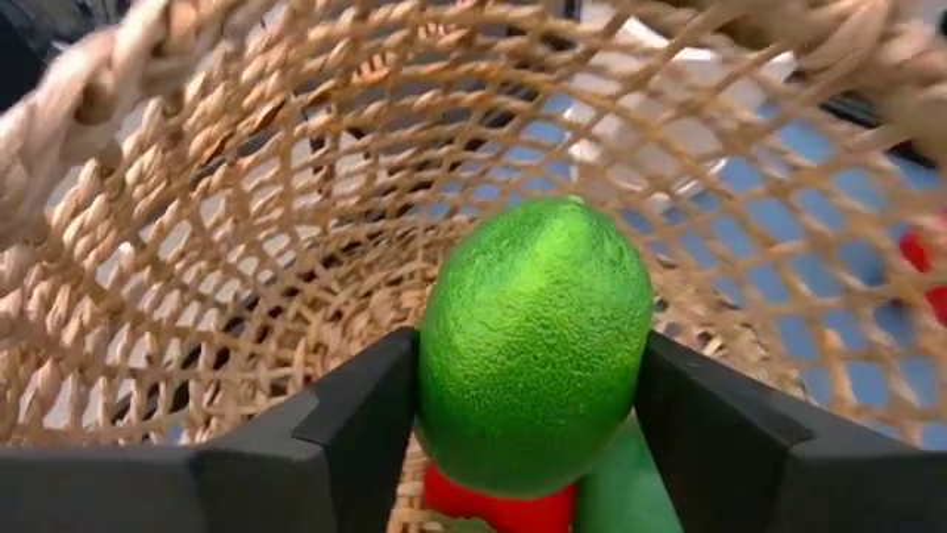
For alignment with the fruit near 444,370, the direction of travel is left.
